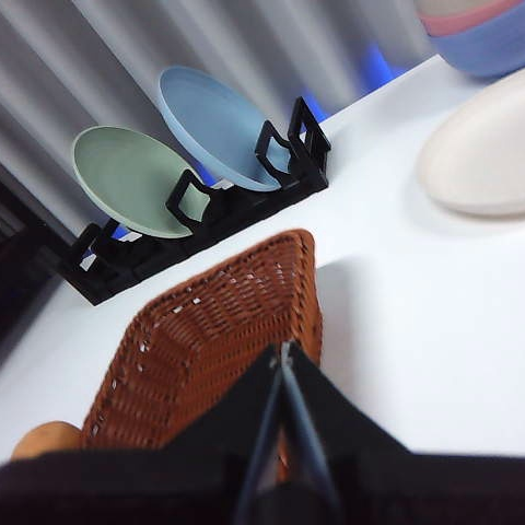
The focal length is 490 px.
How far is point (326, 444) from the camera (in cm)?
8.1
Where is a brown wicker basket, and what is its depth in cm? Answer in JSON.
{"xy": [191, 341], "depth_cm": 45.8}
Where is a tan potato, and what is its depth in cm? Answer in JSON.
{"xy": [53, 436], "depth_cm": 39.1}
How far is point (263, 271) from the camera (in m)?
0.425
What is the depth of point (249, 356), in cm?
40.5
